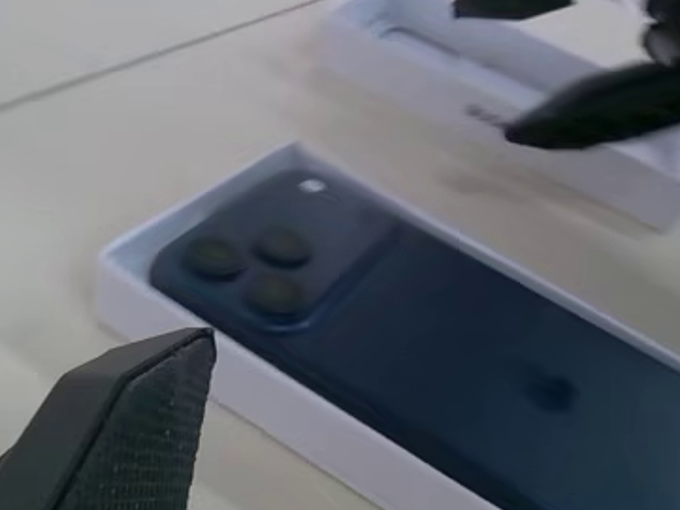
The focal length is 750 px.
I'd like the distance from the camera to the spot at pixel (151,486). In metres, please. Approximately 0.081 m.
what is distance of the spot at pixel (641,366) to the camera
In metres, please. Roughly 0.202 m from the viewpoint.
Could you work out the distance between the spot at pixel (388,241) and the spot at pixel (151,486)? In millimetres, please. roughly 146 mm
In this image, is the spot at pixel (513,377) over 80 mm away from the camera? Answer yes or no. Yes.
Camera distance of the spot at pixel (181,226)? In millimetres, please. 204 mm or so.
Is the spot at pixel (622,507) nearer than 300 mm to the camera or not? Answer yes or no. Yes.
